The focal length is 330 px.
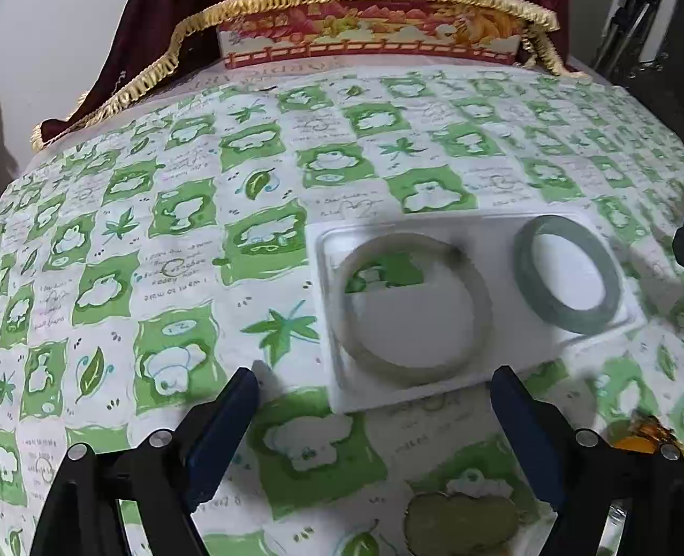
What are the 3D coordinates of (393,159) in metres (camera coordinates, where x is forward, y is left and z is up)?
(0.192, -0.030, 0.073)

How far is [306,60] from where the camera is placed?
33.5 cm

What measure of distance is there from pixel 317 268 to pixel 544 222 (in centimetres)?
12.5

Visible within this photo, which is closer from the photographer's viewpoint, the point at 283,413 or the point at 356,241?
the point at 283,413

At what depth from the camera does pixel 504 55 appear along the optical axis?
1.137 ft

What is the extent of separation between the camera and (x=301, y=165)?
19.1 cm

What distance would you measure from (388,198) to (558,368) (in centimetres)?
12.1

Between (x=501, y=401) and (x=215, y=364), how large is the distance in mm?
108

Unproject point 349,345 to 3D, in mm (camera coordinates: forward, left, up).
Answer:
(125, -3, -26)

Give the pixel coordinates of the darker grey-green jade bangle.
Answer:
[607,288]

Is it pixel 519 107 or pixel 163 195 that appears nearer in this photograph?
pixel 163 195

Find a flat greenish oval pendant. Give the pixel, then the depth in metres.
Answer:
(460, 526), 0.088 metres

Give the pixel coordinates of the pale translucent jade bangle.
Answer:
(353,347)

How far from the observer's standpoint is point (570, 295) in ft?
0.46

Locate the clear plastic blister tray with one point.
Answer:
[374,232]

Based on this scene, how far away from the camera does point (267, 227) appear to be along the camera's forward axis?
0.16 metres

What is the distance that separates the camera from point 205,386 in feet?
0.38

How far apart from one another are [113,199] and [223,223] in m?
0.10

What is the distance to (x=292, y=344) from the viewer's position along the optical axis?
0.13 metres

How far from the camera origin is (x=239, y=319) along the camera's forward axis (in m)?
0.13

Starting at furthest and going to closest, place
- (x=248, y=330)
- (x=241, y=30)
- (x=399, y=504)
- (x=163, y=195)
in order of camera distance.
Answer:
(x=241, y=30) > (x=163, y=195) > (x=248, y=330) > (x=399, y=504)
